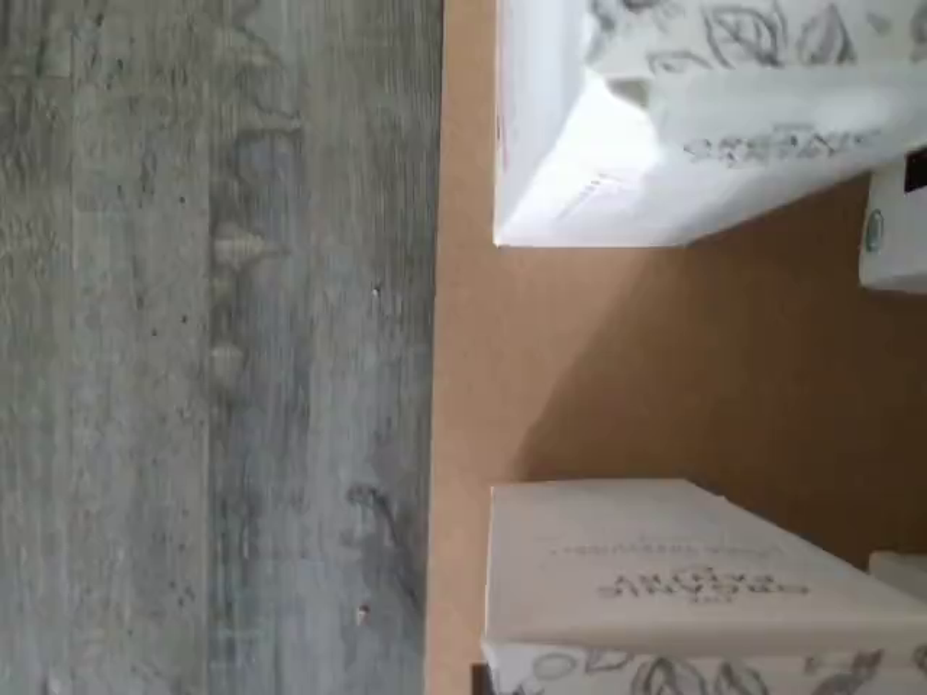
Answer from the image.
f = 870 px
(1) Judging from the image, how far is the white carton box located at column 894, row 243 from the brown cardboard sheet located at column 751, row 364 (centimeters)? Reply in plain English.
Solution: 6 centimetres
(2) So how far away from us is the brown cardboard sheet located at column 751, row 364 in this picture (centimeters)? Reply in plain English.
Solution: Estimated at 30 centimetres.
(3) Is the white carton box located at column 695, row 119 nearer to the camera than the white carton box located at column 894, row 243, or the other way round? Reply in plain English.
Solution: The white carton box located at column 695, row 119 is the nearer one.
